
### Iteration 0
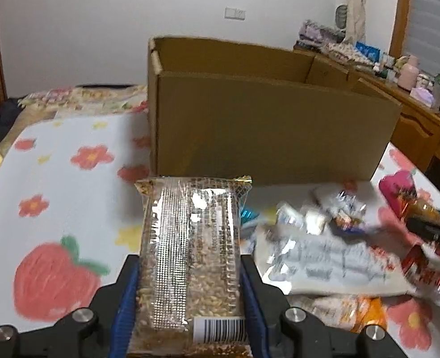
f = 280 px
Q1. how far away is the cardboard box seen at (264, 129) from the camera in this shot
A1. Roughly 0.260 meters.

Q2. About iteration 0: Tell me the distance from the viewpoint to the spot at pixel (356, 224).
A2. Roughly 0.258 meters.

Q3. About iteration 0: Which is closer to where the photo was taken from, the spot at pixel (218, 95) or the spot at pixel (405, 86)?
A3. The spot at pixel (218, 95).


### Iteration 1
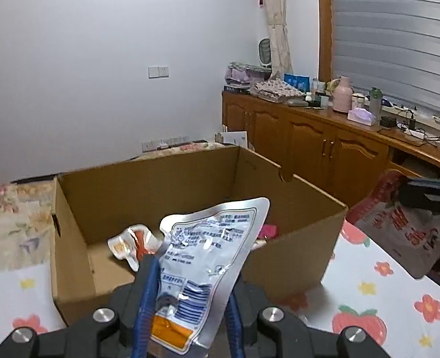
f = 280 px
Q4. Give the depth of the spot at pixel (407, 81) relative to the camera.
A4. Roughly 1.392 meters.

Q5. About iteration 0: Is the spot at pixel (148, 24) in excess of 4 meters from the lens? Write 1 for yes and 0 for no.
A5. 0

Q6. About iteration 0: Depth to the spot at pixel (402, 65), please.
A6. Roughly 1.436 meters.


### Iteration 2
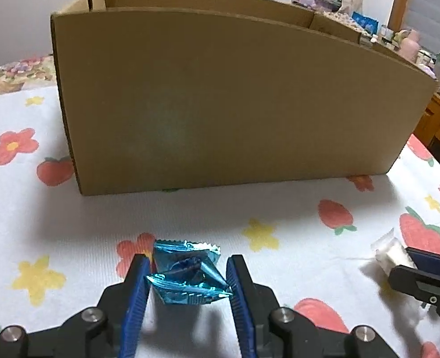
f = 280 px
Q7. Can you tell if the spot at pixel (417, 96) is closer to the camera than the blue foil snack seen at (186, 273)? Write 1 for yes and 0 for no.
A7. 0


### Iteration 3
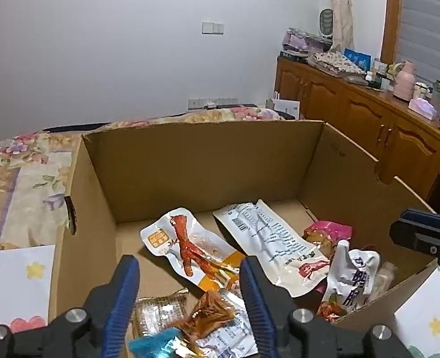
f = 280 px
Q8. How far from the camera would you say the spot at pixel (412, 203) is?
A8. Roughly 0.222 meters.

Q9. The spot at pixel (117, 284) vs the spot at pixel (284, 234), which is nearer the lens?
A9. The spot at pixel (117, 284).

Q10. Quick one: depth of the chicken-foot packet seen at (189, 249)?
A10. Roughly 0.278 meters.

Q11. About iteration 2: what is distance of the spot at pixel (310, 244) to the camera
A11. Roughly 0.178 meters.


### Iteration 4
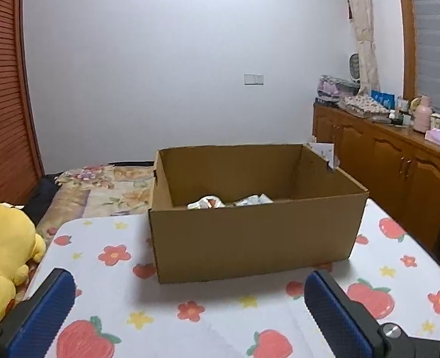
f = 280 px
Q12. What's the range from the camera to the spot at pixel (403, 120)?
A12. Roughly 1.594 meters.

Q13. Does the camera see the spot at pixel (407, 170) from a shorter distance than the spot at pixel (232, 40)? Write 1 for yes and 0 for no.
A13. 1

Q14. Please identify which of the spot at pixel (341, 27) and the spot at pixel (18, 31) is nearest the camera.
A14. The spot at pixel (18, 31).

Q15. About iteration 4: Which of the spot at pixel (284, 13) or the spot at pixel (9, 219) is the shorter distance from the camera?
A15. The spot at pixel (9, 219).

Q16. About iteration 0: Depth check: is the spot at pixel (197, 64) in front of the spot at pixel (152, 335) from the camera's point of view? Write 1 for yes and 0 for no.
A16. 0

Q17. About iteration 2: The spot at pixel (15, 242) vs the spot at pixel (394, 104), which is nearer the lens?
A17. The spot at pixel (15, 242).

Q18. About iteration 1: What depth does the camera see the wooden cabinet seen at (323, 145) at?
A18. Roughly 1.572 meters.

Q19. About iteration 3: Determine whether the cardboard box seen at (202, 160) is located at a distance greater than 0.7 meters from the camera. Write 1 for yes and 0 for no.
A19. 0

